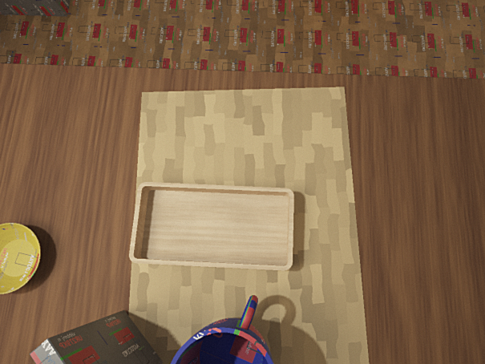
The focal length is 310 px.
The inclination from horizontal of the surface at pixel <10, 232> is 43 deg.
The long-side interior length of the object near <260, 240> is 7.1 in.
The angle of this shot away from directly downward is 14 deg.
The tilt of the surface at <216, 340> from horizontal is 0 deg.
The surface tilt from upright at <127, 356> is 0 deg.
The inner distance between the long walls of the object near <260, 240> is 3.4 in.
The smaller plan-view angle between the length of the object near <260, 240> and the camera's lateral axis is 3 deg.
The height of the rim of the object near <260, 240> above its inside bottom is 0.9 in.
